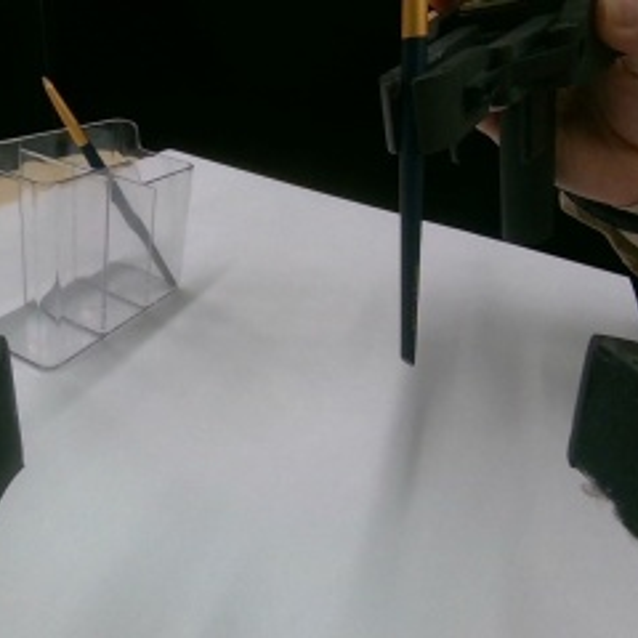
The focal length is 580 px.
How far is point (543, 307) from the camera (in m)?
0.449
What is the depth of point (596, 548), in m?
0.246
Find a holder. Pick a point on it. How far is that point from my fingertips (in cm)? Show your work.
Where the fingertips would meet: pixel (286, 357), depth ~ 11.4 cm
Holder: pixel (73, 251), depth ~ 27.6 cm
Forward = object depth - fingertip depth = 27.6 - 11.4 = 16.2 cm
Right of the fingertips ~ -8.8 cm
Down from the fingertips ~ -4.0 cm
Straight-line distance = sqrt(forward**2 + right**2 + down**2) = sqrt(16.2**2 + (-8.8)**2 + (-4.0)**2) = 18.9 cm
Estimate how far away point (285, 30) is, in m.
0.974
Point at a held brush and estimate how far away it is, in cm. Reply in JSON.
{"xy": [408, 211], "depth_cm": 19.1}
